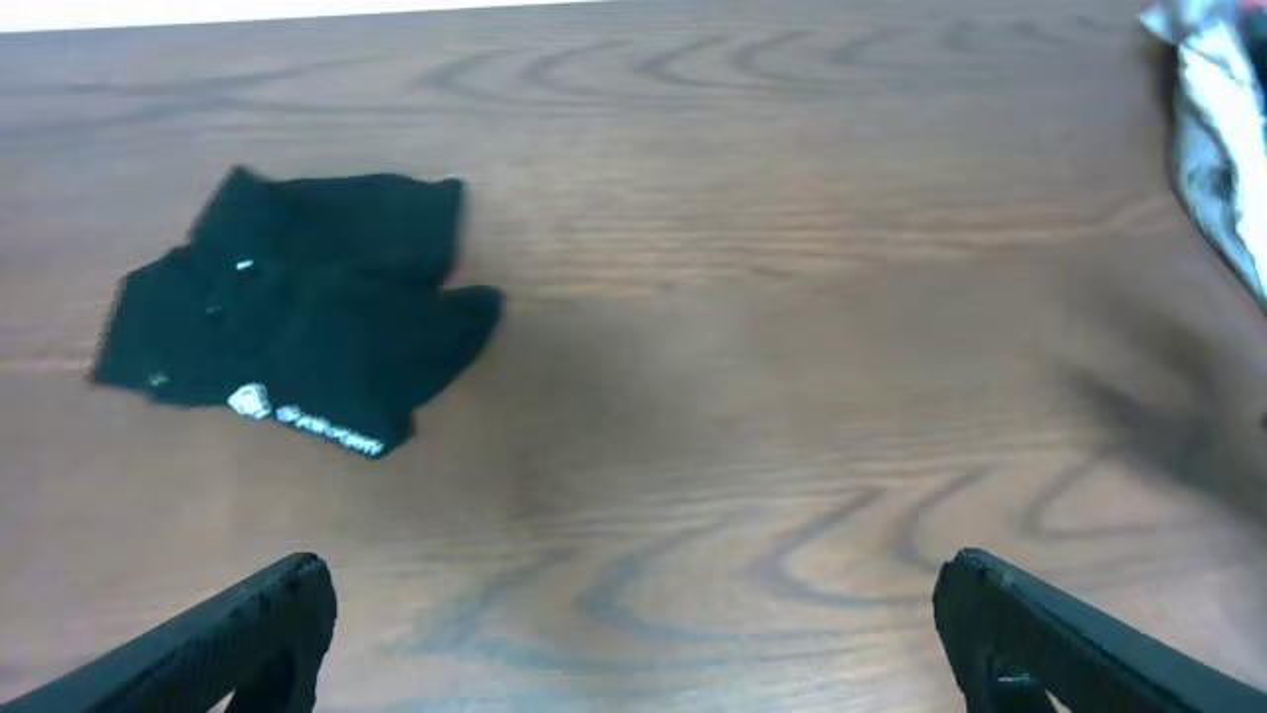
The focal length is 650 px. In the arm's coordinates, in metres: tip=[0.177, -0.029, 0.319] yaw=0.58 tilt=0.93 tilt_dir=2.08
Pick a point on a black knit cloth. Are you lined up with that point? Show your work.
Black knit cloth: pixel (292, 323)
Where the gripper would land if lowered vertically: (584, 656)
Offset right in the picture ≈ -0.193 m
Offset up in the picture ≈ 0.187 m
Picture right, in the arm's axes = (cos(yaw), sin(yaw)) = (cos(0.58), sin(0.58)) = (0.836, 0.548)
Picture up, in the arm's axes = (-sin(yaw), cos(yaw)) = (-0.548, 0.836)
Move = offset right * picture right + offset up * picture up = -0.193 * (0.836, 0.548) + 0.187 * (-0.548, 0.836) = (-0.264, 0.051) m
New position = tip + move = (0.177, -0.029) + (-0.264, 0.051) = (-0.087, 0.022) m
Distance to move = sqrt((-0.264)^2 + 0.051^2) = 0.269 m
Lined up (within 0.02 m)? 0.269 >= 0.02, so no
